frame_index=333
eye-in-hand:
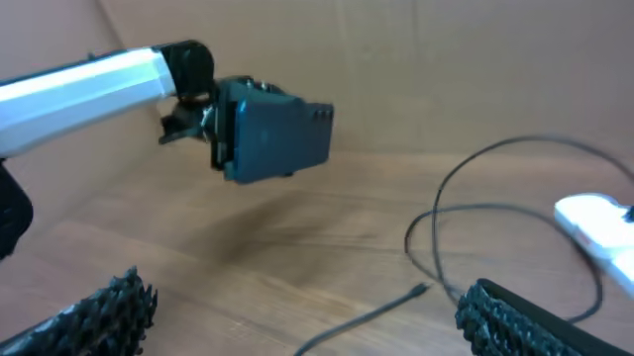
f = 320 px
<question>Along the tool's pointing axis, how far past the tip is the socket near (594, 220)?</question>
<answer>0.254 metres</answer>
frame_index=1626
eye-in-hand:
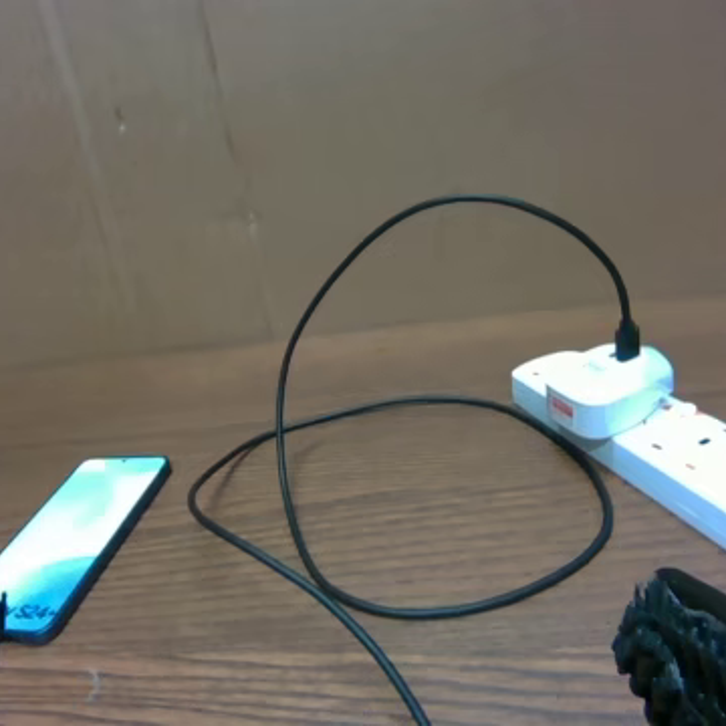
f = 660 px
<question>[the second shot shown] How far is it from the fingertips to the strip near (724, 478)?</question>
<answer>0.305 metres</answer>
